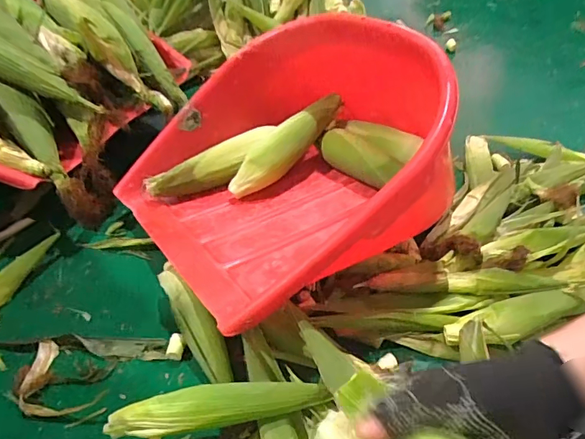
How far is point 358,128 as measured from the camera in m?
0.813

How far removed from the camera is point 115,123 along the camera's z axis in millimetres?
821

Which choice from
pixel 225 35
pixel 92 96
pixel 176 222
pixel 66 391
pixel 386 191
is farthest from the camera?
pixel 225 35

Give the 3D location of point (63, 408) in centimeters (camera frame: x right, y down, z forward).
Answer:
(-27.9, 23.2, 54.5)

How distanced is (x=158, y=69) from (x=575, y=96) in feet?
2.912

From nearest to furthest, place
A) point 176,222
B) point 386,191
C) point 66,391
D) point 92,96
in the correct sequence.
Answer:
point 386,191 → point 66,391 → point 176,222 → point 92,96

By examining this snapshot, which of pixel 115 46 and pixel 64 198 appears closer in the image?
pixel 64 198

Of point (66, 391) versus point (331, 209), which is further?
point (331, 209)

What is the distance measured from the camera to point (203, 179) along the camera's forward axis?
763 mm

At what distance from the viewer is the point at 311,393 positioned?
18.32 inches

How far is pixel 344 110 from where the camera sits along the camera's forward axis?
0.856 m

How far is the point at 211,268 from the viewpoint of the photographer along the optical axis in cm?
59.6

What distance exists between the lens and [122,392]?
55.6cm

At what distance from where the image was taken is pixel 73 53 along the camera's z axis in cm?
81.1

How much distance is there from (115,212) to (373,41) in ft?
1.671

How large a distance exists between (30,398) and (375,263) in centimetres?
47.1

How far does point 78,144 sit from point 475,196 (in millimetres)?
660

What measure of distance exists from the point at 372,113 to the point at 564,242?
1.291ft

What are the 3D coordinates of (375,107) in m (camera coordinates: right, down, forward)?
(0.150, -0.195, 0.798)

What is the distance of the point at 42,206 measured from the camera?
78.8 centimetres

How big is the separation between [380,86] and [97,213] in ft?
1.653

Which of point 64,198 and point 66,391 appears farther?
point 64,198

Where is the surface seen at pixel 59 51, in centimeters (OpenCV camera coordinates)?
(-38.3, -27.4, 80.6)
